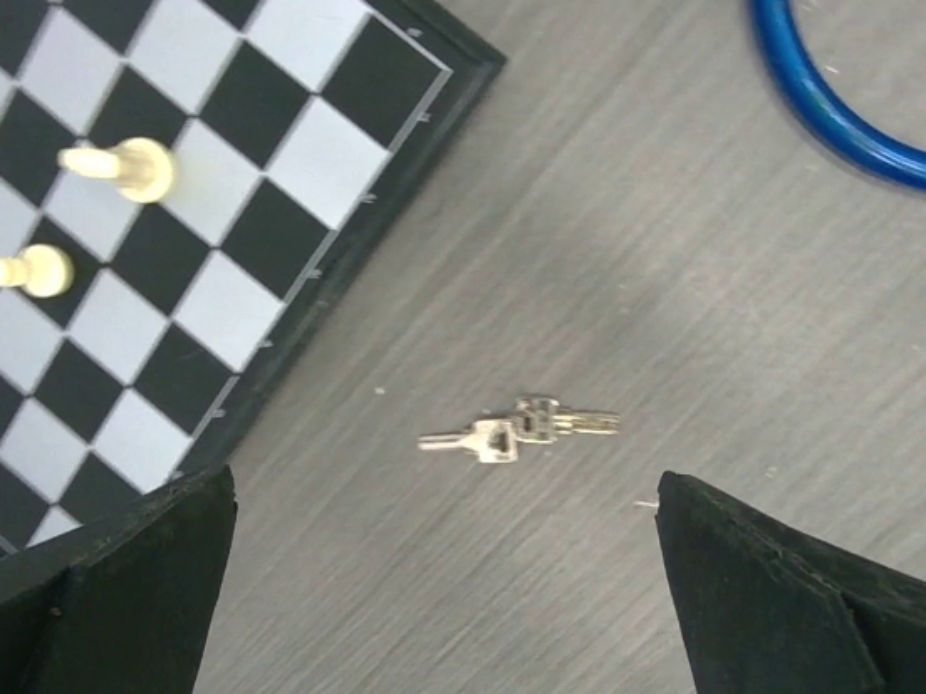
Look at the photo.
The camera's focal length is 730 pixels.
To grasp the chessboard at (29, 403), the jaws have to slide left.
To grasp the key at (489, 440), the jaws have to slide right.
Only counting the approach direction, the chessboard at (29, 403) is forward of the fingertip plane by 5 in.
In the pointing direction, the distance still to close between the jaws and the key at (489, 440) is 4 in.
